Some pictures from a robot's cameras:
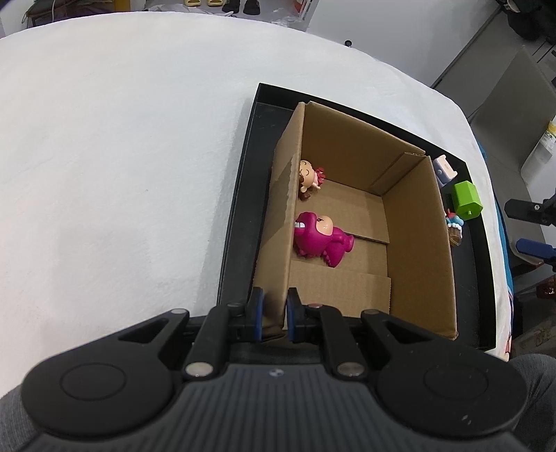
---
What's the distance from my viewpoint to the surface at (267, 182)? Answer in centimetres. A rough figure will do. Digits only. 29
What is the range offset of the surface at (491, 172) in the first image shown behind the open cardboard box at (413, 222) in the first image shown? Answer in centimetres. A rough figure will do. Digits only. 28
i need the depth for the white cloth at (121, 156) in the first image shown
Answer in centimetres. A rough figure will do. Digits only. 26
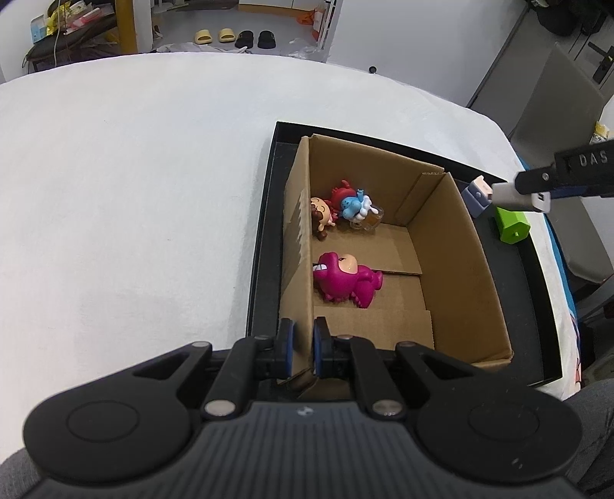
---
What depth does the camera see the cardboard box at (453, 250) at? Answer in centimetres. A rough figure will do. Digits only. 24
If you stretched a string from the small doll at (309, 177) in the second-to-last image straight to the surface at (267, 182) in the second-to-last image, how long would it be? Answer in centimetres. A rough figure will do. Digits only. 6
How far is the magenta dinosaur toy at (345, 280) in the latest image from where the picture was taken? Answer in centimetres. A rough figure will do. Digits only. 24
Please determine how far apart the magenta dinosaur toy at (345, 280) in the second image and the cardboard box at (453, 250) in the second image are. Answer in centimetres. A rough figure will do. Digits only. 11
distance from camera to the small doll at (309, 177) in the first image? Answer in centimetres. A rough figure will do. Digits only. 26
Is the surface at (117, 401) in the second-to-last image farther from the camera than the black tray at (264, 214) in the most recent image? no
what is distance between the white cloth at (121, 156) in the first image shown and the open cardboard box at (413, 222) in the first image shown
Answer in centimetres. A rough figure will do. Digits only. 34
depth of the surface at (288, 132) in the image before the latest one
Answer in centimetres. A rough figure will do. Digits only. 22
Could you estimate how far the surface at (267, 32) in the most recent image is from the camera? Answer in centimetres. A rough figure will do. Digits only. 141
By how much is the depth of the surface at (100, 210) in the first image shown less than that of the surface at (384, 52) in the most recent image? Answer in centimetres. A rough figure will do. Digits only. 98
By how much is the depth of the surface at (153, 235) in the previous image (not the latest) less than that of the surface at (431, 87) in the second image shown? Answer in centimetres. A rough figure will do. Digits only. 112
